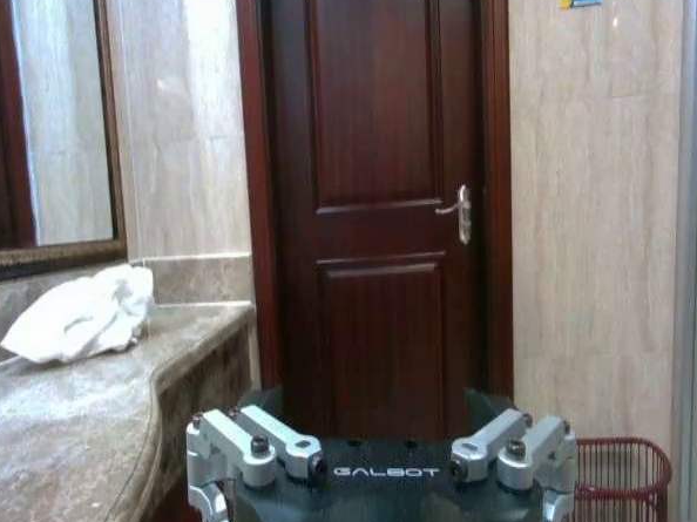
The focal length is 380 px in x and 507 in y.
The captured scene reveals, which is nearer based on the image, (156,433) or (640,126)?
(156,433)

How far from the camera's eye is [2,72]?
125.3cm

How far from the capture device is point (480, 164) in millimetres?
1236

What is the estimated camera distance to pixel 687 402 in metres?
1.151

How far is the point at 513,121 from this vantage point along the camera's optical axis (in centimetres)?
117.8

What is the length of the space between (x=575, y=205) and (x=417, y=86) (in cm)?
58.0

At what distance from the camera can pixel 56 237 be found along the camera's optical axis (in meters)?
1.247

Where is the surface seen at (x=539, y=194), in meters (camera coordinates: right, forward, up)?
(0.595, 1.182, 0.157)

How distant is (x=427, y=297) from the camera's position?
1323mm

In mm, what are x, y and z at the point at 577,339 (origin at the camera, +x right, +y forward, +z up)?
(730, 1196, -188)

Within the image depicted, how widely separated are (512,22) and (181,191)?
1116 mm

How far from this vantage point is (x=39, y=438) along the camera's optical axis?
50.6 centimetres

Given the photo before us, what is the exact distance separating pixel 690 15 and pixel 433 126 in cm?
76.4

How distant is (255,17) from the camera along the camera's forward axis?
1.193 meters

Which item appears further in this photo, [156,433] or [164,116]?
[164,116]

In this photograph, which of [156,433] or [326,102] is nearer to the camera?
[156,433]

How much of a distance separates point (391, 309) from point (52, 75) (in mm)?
1246

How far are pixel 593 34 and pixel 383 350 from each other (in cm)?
99.4

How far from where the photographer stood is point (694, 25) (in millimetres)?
1111

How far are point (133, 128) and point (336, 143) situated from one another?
66.1 cm

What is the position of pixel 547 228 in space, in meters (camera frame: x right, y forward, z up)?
(0.624, 1.186, 0.077)
